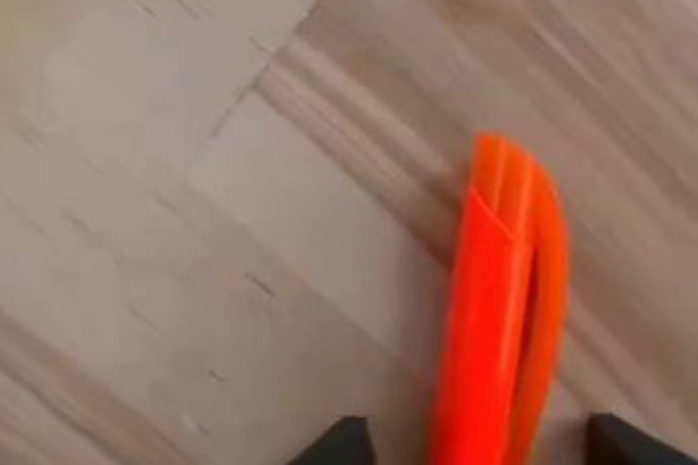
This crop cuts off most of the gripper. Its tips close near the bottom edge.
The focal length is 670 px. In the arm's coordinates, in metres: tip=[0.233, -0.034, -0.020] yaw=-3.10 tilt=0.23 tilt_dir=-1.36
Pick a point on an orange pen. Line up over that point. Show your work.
Orange pen: pixel (478, 397)
Spot straight below the gripper: (488, 442)
Error right in the image ≈ -0.003 m
Error up in the image ≈ 0.011 m
Image right, in the arm's axes = (cos(yaw), sin(yaw)) = (cos(-3.10), sin(-3.10)) = (-0.999, -0.042)
Image up, in the arm's axes = (-sin(yaw), cos(yaw)) = (0.042, -0.999)
Move = error right * image right + error up * image up = -0.003 * (-0.999, -0.042) + 0.011 * (0.042, -0.999) = (0.003, -0.011) m
Goal = tip + move = (0.233, -0.034) + (0.003, -0.011) = (0.236, -0.045) m
Length of the move = sqrt(0.003^2 + (-0.011)^2) = 0.011 m
Lined up before moving (within 0.02 m)? 0.011 < 0.02, so yes
